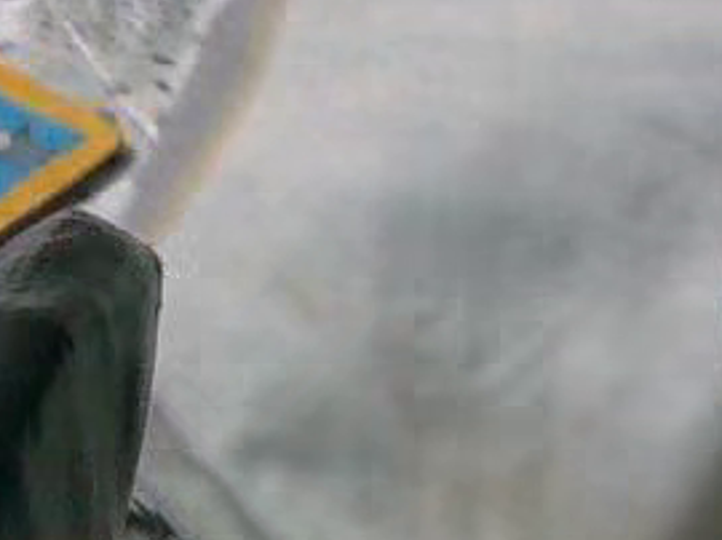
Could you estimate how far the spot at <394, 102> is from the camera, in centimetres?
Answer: 22.0 cm
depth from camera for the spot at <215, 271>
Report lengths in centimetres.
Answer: 22.2 cm
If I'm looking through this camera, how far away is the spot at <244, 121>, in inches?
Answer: 9.2 in
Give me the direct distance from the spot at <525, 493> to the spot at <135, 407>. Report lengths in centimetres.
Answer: 12.0 cm
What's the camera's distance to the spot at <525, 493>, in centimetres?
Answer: 20.2 cm
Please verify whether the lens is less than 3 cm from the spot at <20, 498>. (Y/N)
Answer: N
